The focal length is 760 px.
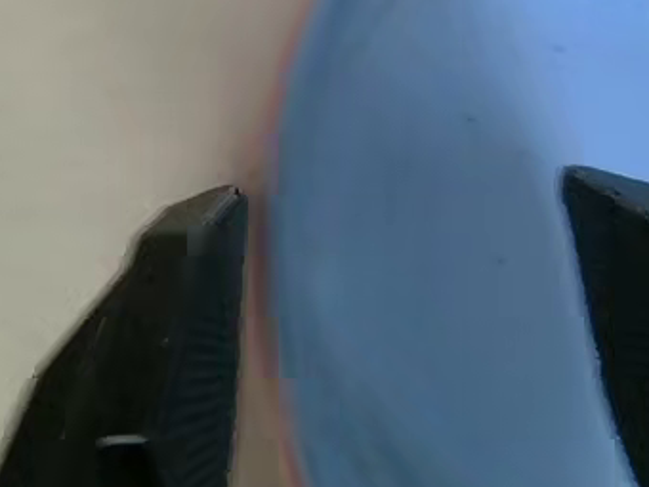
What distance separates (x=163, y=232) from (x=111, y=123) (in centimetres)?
6.0

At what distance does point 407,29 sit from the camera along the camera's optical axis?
15.1cm

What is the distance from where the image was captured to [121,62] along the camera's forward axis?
13.5 cm

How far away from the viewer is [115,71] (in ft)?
0.441

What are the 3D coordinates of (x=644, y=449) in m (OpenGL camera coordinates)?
(0.034, -0.022, -0.083)

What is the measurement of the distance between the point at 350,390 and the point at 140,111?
6.1cm

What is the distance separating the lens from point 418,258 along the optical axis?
0.142 metres

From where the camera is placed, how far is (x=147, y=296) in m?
0.073

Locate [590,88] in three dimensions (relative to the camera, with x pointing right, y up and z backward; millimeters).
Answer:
(63, 36, -175)

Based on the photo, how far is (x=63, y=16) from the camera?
133 mm

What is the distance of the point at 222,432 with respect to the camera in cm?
8.4

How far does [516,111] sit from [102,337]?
117 millimetres

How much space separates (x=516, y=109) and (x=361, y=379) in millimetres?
70

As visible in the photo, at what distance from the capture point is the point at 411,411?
135 mm

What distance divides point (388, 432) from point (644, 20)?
4.87 inches

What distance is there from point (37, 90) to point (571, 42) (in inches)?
4.66

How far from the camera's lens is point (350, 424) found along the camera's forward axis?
0.422 ft

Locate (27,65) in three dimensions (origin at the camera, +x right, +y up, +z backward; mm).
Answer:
(-52, 31, -130)
